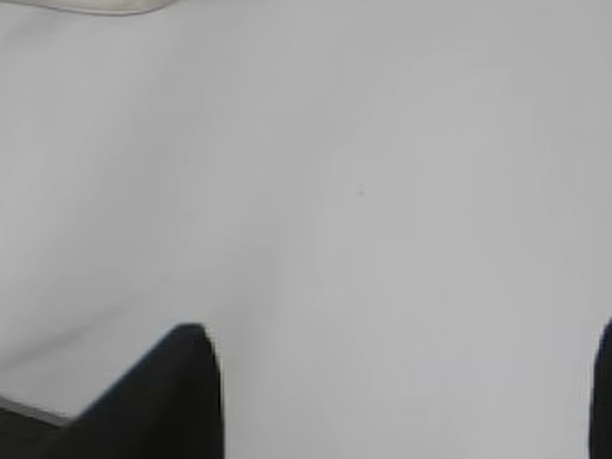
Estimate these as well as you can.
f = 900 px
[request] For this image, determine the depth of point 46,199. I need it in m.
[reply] 0.381 m
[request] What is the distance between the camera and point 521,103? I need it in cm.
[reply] 37.3 cm
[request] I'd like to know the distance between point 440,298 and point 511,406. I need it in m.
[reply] 0.048 m
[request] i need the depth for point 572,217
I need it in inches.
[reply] 13.5 in
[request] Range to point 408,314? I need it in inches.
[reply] 13.1 in
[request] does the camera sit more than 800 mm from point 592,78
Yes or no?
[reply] no
